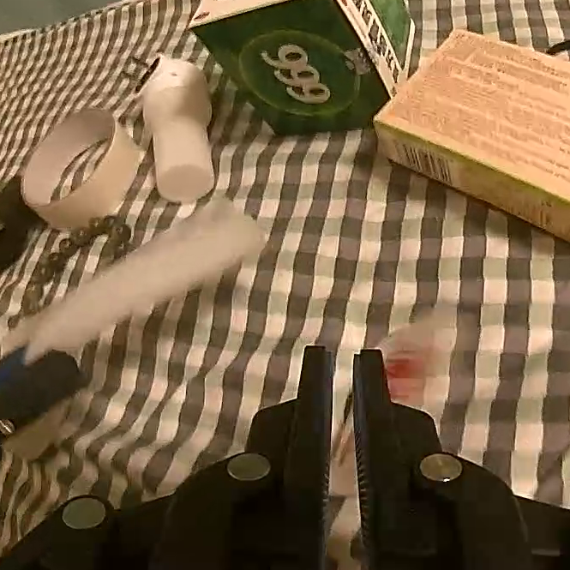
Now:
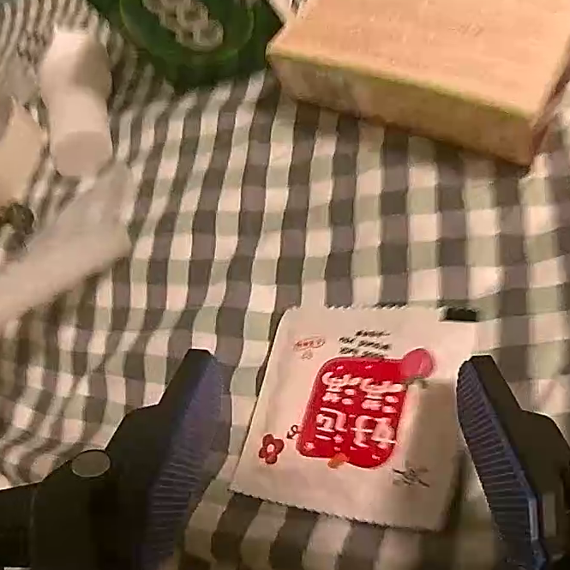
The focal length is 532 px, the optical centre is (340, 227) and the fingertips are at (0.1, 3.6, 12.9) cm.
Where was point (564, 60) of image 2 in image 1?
out of view
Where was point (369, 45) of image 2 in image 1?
[464, 131]
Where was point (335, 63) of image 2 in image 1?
[434, 142]
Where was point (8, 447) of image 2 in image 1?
[100, 440]
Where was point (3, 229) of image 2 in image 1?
[98, 238]
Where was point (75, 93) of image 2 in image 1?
[179, 123]
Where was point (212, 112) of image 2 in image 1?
[312, 162]
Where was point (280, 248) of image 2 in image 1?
[372, 294]
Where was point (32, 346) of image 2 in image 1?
[127, 351]
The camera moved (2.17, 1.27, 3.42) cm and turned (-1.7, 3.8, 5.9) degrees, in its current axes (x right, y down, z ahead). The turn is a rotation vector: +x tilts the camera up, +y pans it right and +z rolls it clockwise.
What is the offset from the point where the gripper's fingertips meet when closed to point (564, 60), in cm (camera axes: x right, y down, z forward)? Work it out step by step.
Same point in image 1: out of view, so can't triangulate
Estimated depth ≈ 15.0 cm
Right of the camera ≈ 7.0 cm
Down from the camera ≈ -5.2 cm
Offset = (right, down, depth) - fingertips = (7.0, -5.2, 15.0) - (0.1, 3.6, 12.9) = (6.9, -8.8, 2.1) cm
Between the fingers? no
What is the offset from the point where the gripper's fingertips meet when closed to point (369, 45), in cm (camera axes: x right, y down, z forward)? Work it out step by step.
Same point in image 1: (464, 131)
Lens distortion: small
With the camera's turn undone = (464, 131) rotated by (1.7, -3.8, -5.9) degrees = (417, 106)
Disparity in y = 106 - 45 = 61 px
Pixels from centre = 106 - 227 = -121 px
Depth = (focal length * move down - pixels from centre * move ahead) / disparity = (532 * 1.27 - (-121) * 3.42) / 61 = (675.64 - (-413.82)) / 61 = 1089.46 / 61 = 17.9 cm
Right of the camera ≈ 1.0 cm
Down from the camera ≈ -6.4 cm
Offset = (right, down, depth) - fingertips = (1.0, -6.4, 17.9) - (0.1, 3.6, 12.9) = (0.9, -10.0, 5.0) cm
Between the fingers? no
